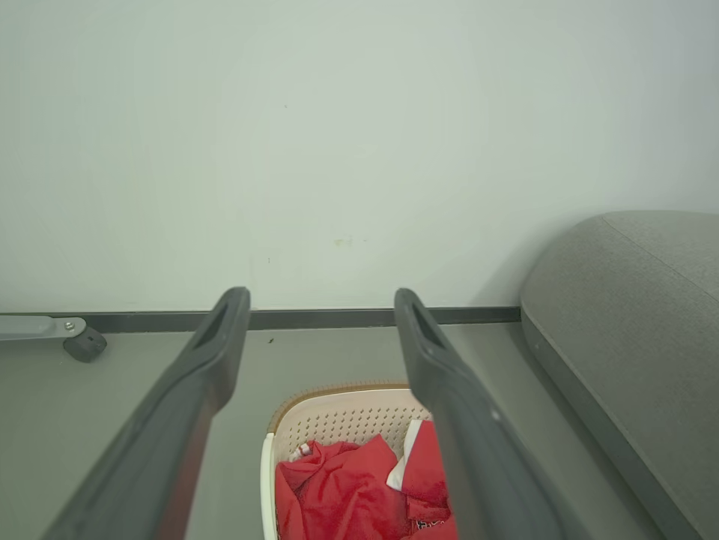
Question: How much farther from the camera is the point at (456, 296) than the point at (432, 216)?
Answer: approximately 13.6 centimetres

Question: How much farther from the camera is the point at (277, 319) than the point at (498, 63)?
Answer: approximately 17.6 centimetres

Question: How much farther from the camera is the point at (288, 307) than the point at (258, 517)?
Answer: approximately 24.9 centimetres

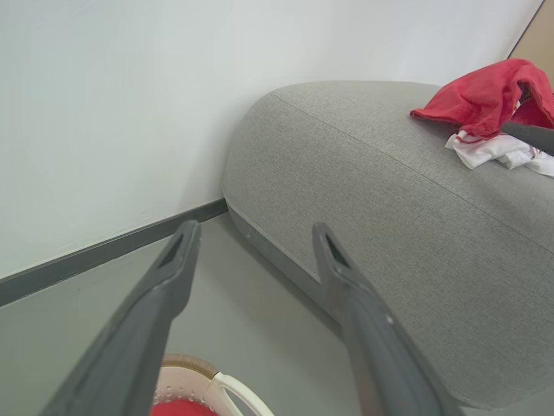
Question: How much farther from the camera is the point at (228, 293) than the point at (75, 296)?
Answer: approximately 9.9 centimetres

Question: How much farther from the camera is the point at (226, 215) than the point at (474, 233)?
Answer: approximately 34.6 centimetres

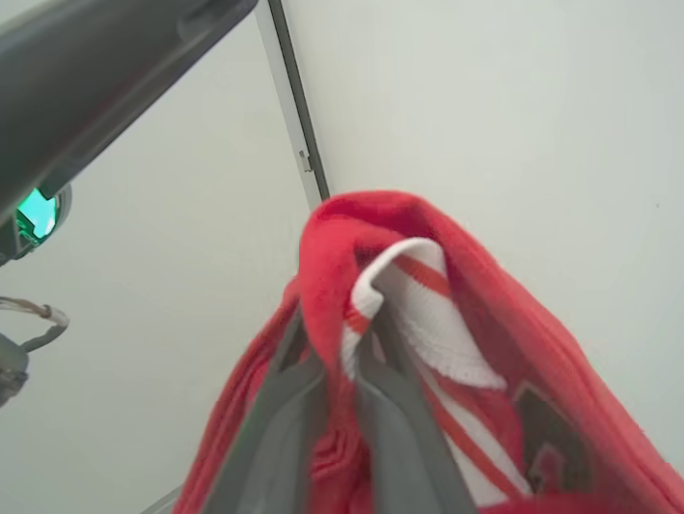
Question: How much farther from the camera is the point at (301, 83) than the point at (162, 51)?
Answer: approximately 76.9 centimetres

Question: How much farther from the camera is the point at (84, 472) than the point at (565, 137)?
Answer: approximately 14.3 centimetres

